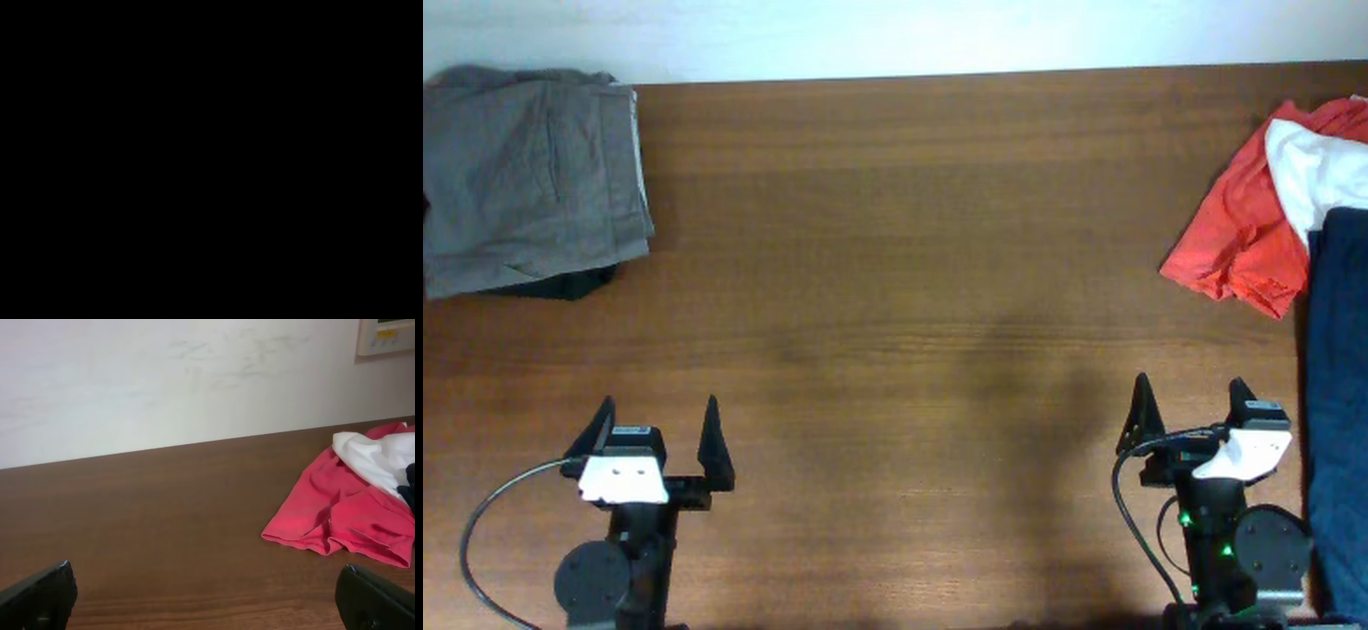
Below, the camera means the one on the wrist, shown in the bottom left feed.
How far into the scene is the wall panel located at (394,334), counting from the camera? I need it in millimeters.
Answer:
Estimated at 547 mm.
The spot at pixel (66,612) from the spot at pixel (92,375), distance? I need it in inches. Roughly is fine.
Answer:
roughly 22 in
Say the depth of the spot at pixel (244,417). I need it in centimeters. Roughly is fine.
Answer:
61 cm, roughly.
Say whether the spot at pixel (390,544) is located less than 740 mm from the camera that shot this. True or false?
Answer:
True.
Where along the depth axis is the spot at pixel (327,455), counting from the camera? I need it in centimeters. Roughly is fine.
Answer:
Estimated at 51 cm.
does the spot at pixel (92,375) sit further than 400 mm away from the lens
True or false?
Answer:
True.
